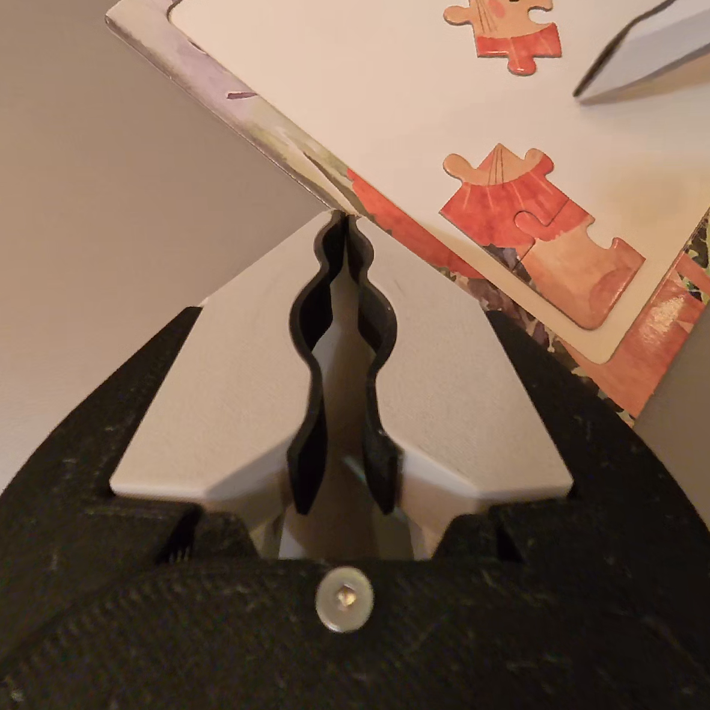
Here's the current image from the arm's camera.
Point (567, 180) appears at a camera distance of 16.0 cm.
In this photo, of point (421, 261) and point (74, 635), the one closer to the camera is point (74, 635).
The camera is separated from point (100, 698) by 5.0 cm.
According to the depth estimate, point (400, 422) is 7.7 cm from the camera.
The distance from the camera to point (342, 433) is 14.9 cm.
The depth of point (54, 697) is 5.0 cm.
